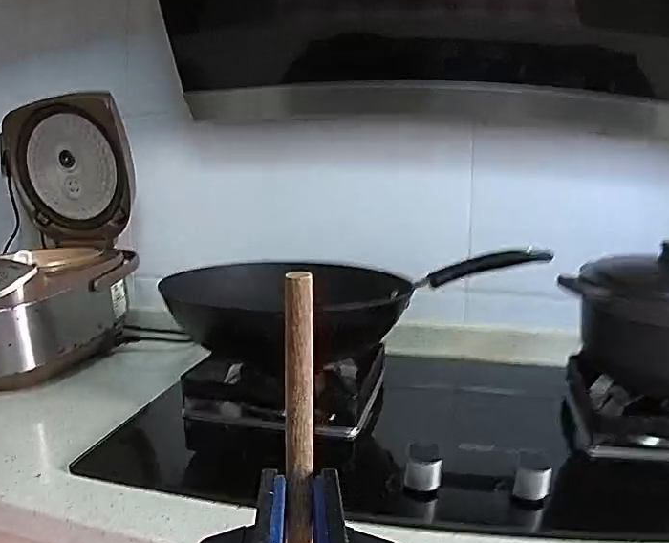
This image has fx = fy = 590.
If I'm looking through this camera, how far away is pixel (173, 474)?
It's about 54.1cm away.
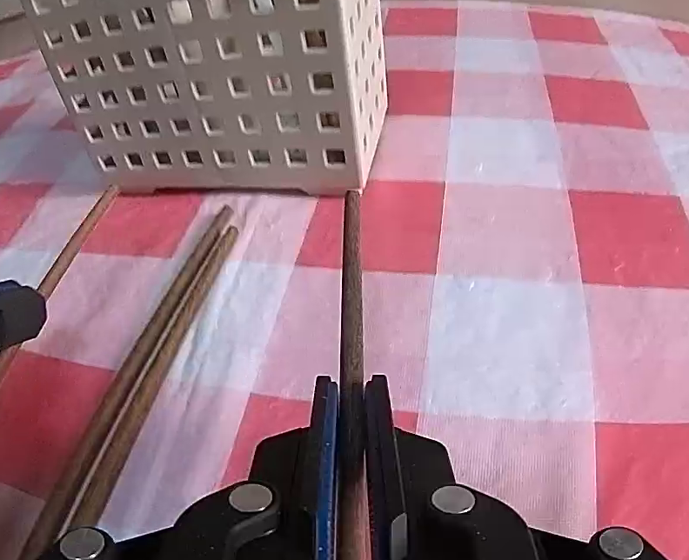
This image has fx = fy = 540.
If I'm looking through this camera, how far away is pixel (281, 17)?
It's about 17.7cm away.
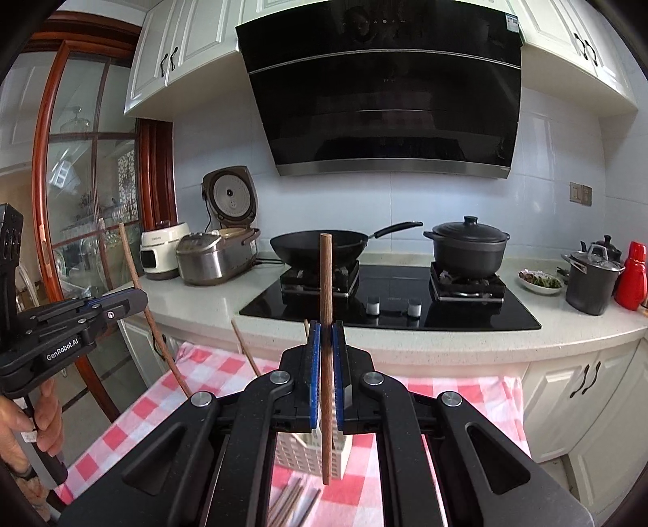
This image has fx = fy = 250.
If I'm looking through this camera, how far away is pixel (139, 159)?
It's about 102.9cm away.
